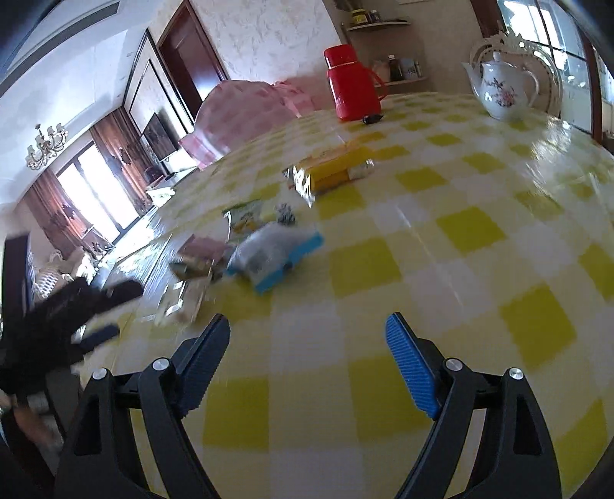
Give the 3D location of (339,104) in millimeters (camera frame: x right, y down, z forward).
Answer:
(89, -430, 572)

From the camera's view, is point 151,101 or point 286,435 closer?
point 286,435

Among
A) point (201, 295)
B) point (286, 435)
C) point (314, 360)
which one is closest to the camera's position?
point (286, 435)

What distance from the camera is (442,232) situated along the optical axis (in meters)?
0.192

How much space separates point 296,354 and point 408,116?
589 mm

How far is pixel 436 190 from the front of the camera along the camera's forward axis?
23.8 centimetres

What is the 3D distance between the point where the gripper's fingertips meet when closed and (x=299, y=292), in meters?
0.073

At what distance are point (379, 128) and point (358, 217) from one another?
34.1 cm

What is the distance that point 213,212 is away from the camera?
41.6 cm

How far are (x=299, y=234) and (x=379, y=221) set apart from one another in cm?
8.6

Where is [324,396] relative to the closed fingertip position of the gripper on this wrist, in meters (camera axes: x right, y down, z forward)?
(0.009, 0.052, 0.000)

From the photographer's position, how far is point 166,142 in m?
2.849

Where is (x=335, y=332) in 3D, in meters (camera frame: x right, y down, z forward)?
(0.019, 0.055, 0.162)

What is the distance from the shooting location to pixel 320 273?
0.209 meters

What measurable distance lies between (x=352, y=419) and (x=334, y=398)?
0.018 m

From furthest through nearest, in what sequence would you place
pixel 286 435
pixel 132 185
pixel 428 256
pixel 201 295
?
pixel 132 185 → pixel 201 295 → pixel 428 256 → pixel 286 435

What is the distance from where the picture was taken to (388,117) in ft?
1.686

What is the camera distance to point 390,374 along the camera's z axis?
12.5 centimetres

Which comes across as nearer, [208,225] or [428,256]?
[428,256]

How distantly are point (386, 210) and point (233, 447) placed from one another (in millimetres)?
256

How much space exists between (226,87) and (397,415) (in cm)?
149.9

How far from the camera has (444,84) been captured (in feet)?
2.979

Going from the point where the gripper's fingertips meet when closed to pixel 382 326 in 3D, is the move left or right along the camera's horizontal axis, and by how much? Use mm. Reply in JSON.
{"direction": "right", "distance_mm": 50}

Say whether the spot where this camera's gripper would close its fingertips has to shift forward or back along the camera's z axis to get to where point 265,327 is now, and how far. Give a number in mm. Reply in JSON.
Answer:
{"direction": "forward", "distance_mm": 56}

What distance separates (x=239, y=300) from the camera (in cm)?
21.9

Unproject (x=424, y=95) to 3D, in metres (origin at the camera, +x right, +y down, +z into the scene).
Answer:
(0.428, -0.593, 0.649)

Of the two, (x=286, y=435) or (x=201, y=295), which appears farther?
(x=201, y=295)
